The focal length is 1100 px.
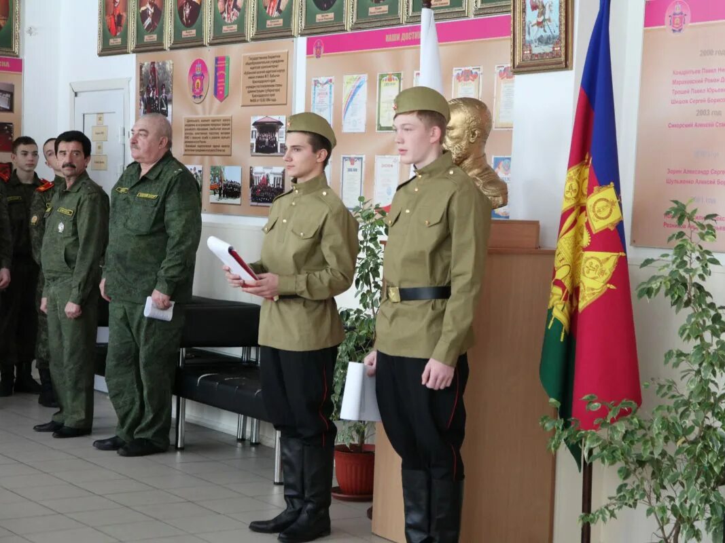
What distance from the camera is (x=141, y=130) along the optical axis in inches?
229

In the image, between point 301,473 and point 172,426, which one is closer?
point 301,473

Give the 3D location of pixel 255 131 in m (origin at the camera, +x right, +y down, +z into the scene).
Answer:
(-0.65, -0.84, 6.65)

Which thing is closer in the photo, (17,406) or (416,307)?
(416,307)

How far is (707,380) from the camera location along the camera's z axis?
3.51m

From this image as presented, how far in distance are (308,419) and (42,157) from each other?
4931 mm

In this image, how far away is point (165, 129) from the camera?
590 centimetres

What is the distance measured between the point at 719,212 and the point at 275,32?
3296 mm

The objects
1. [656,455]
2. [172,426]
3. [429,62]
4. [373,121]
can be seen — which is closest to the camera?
[656,455]

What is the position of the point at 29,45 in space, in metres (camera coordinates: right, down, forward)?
(-2.53, -1.72, 8.42)

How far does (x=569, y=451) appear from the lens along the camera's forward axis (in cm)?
418

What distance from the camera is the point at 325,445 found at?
447cm

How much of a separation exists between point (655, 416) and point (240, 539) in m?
1.79

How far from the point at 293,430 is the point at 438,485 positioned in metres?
0.84

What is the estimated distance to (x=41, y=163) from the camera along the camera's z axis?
851 centimetres

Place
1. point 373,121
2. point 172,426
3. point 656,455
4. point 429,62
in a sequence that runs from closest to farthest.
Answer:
point 656,455 → point 429,62 → point 373,121 → point 172,426

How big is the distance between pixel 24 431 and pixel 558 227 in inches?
143

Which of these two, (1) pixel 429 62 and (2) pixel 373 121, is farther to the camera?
(2) pixel 373 121

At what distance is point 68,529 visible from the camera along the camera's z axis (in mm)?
4487

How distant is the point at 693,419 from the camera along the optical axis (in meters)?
3.69

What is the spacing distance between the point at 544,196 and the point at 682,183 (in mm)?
575

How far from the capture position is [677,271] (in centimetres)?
362

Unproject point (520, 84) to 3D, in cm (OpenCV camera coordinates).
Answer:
(65, -77, 454)
